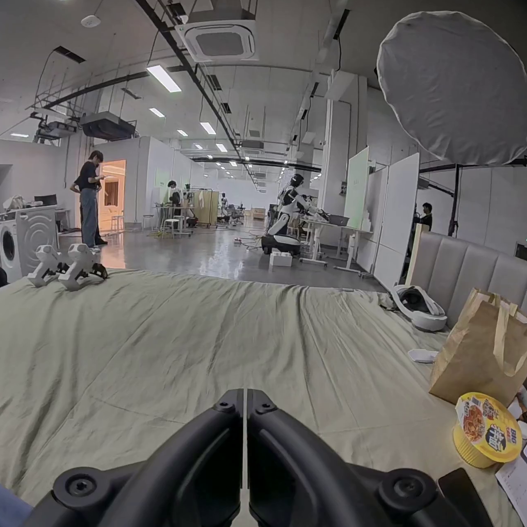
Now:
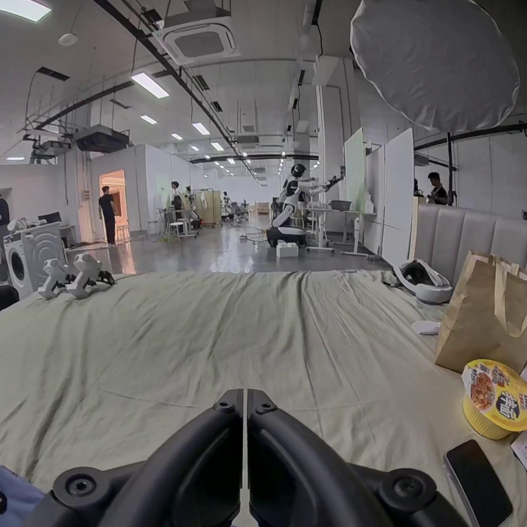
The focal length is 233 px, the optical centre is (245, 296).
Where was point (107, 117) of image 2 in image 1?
[116, 105]
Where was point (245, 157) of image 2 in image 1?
[248, 161]
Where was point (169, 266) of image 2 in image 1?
[160, 263]
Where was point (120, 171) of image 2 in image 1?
[122, 161]
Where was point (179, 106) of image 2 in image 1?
[189, 103]
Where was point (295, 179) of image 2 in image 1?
[293, 188]
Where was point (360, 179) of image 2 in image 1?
[360, 196]
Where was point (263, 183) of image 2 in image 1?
[261, 189]
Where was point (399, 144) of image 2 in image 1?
[405, 167]
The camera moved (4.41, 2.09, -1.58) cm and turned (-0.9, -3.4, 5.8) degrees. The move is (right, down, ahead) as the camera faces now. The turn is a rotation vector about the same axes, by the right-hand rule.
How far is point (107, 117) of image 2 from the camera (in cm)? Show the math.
Match in image 1: (116, 105)
Lens distortion: too large to triangulate
Depth ~ 477.0 cm
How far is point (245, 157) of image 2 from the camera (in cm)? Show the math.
Match in image 1: (248, 161)
Lens distortion: too large to triangulate
Depth ~ 625.4 cm
